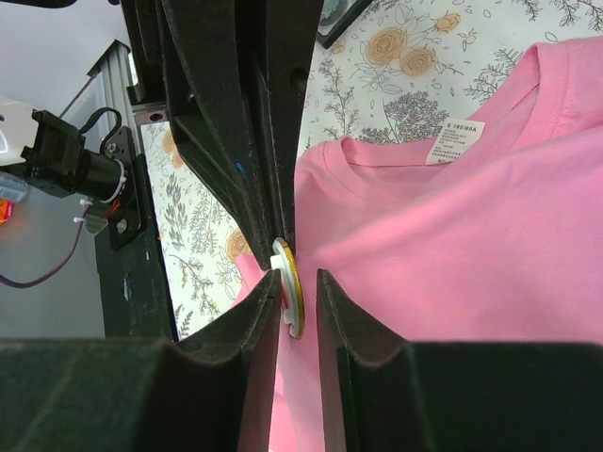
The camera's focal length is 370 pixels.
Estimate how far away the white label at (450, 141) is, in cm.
29.2
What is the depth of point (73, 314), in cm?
53.4
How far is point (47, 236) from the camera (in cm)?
64.4
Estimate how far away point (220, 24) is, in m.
0.114
